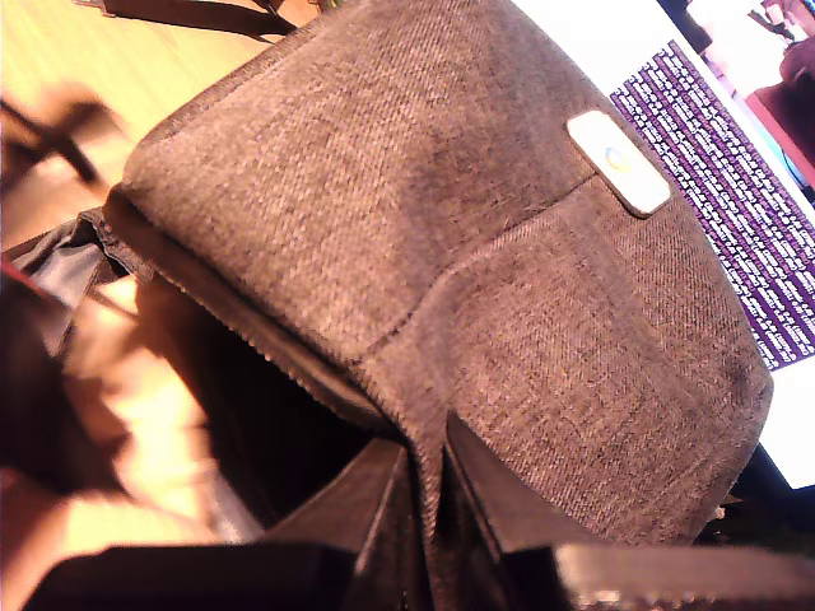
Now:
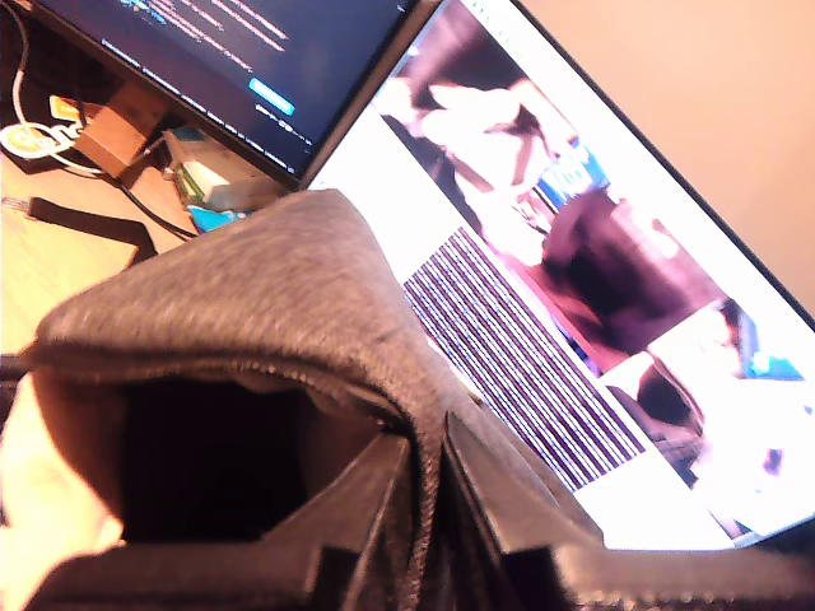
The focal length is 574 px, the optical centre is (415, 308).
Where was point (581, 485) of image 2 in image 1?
[787, 364]
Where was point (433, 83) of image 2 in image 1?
out of view
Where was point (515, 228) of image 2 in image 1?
[751, 41]
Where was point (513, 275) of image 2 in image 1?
[739, 104]
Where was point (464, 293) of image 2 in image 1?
[666, 131]
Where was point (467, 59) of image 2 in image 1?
out of view
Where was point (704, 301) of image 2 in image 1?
out of view
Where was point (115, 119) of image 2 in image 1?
out of view
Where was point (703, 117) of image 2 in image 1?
out of view
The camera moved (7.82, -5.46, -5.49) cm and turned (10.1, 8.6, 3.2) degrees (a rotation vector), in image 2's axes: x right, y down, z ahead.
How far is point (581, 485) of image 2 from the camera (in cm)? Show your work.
Same point in image 1: (787, 364)
Lens distortion: small
Corrected for the turn = (787, 364) rotated by (-10.1, -8.6, -3.2) degrees = (688, 442)
Disparity in x = 688 − 581 = 107 px
Pixels from centre = 688 − 415 = 273 px
Depth = (focal length × move right − pixels from centre × move ahead) ÷ disparity = (574 × 7.82 − 273 × (-5.49)) ÷ 107 = (4488.68 − (-1498.77)) ÷ 107 = 5987.45 ÷ 107 = 56.0 cm
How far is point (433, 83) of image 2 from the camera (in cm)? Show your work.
Same point in image 1: out of view, so can't triangulate
Estimated depth ≈ 56.4 cm
